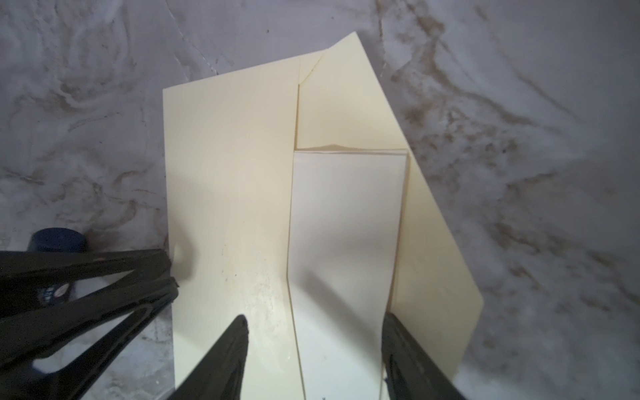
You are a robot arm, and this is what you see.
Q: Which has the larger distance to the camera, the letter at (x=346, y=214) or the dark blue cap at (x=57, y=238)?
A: the dark blue cap
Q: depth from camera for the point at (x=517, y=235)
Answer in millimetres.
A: 95 mm
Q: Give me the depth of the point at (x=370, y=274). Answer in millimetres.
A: 104 mm
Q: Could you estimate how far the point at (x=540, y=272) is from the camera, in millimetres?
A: 93 mm
